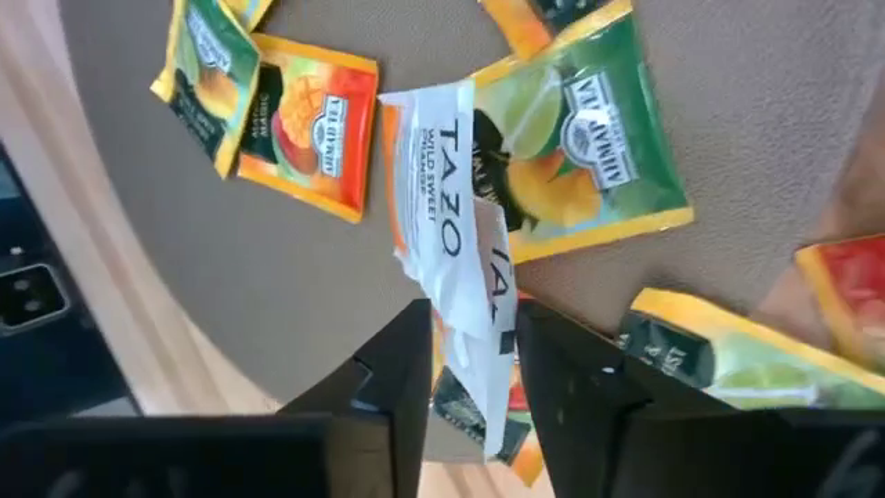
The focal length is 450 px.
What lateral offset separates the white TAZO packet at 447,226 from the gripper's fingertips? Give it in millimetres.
Left 9 millimeters.
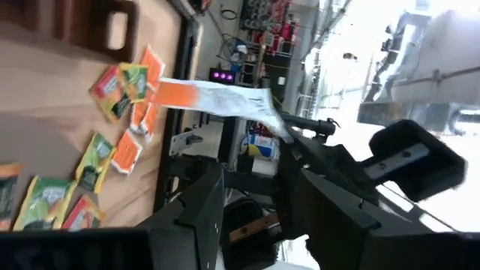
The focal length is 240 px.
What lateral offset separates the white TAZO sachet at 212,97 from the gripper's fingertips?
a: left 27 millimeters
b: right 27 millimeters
a: left 27 millimeters
